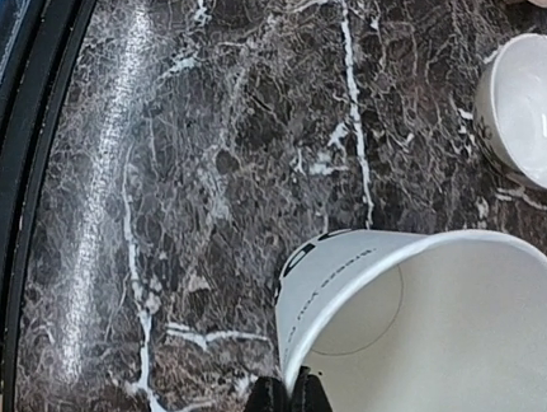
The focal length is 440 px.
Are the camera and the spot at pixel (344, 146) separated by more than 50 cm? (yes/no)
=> No
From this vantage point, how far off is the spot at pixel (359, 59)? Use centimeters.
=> Depth: 31.2 cm.
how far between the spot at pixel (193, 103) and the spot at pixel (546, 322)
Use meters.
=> Somewhere around 0.257 m.
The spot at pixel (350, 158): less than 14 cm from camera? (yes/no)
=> No
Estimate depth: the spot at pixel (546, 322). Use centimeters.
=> The depth is 10.5 cm.
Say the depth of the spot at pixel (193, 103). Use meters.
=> Depth: 0.297 m.
